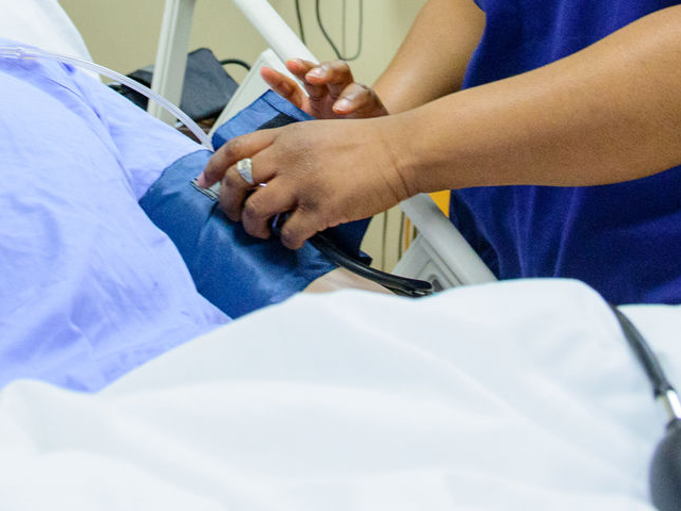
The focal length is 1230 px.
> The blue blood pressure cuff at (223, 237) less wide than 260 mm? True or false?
True.
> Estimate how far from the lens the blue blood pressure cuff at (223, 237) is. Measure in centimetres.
88.2
